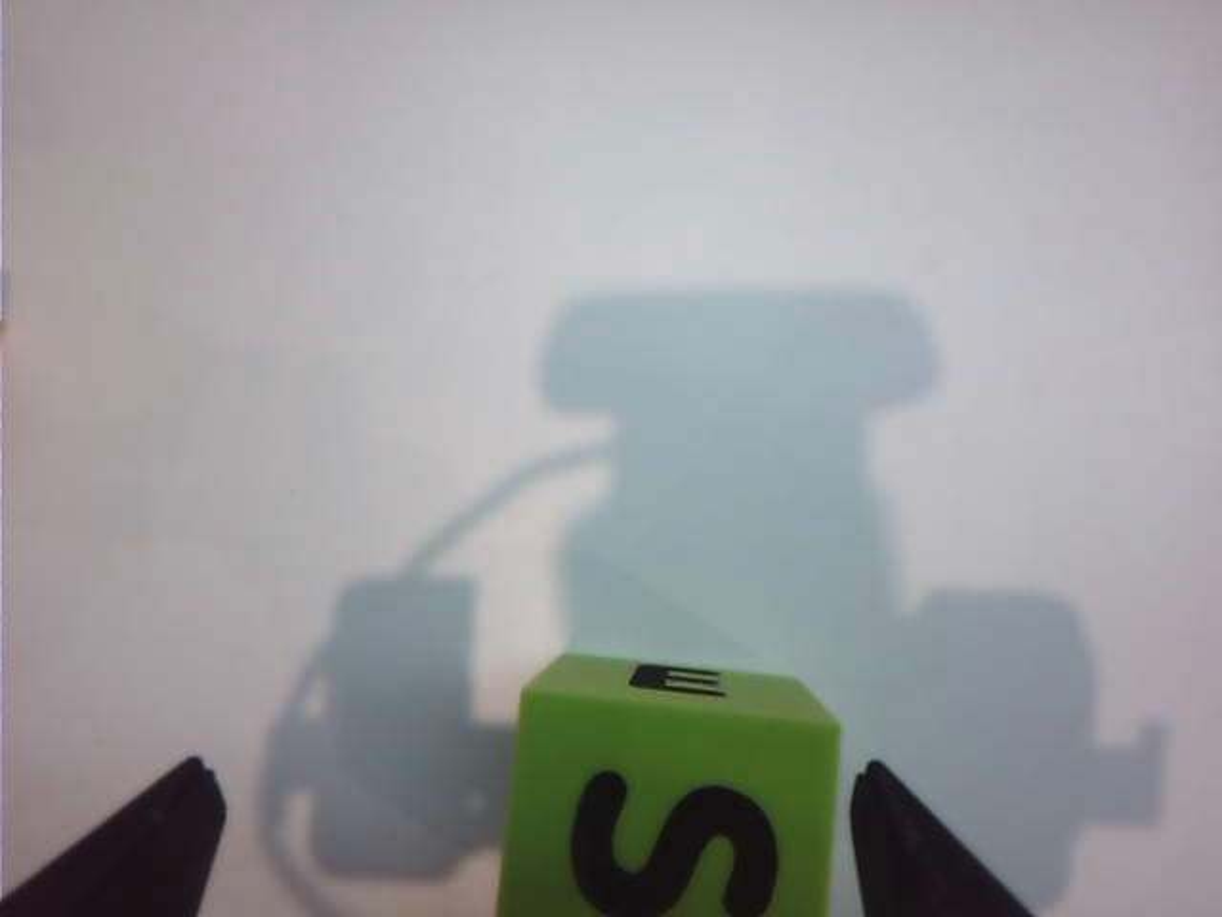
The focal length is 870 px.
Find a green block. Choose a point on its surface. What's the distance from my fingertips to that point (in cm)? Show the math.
Where the fingertips would meet: at (540, 794), depth ≈ 9.6 cm
Green block: at (676, 788), depth ≈ 13.8 cm
Forward = object depth - fingertip depth = 13.8 - 9.6 = 4.2 cm
Right of the fingertips ≈ 1.8 cm
Down from the fingertips ≈ 1.5 cm
Total distance = sqrt(forward^2 + right^2 + down^2) = sqrt(4.2^2 + 1.8^2 + 1.5^2) = 4.8 cm
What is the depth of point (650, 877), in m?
0.136
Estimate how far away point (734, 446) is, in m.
0.194
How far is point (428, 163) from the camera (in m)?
0.208
